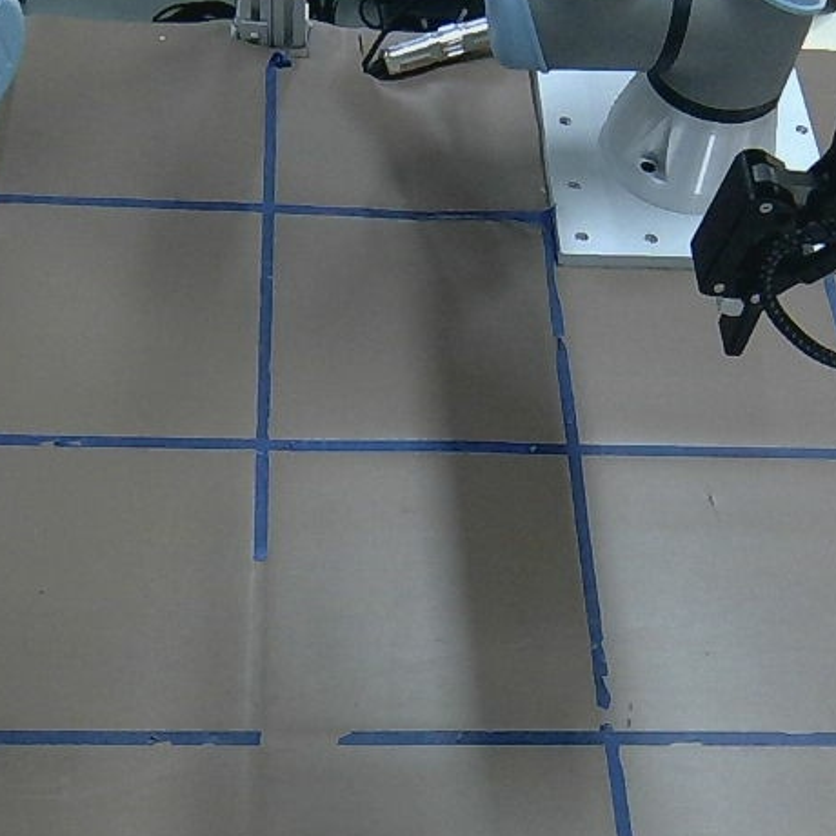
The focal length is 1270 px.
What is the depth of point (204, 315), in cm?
103.1
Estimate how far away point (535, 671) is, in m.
0.89
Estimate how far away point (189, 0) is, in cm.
220.9
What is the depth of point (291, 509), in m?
0.95
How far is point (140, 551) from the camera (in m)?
0.92
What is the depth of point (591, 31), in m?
0.95
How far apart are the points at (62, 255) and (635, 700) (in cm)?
58.7
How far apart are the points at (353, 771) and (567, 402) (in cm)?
35.2
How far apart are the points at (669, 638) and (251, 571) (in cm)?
30.4
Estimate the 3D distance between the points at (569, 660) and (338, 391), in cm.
28.1
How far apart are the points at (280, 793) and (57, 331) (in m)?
0.43
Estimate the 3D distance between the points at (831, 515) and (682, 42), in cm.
37.5
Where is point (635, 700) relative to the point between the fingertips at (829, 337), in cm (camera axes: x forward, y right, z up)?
29.1, -2.7, -20.3
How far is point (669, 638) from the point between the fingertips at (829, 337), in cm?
35.9
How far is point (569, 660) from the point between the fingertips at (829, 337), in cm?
36.3
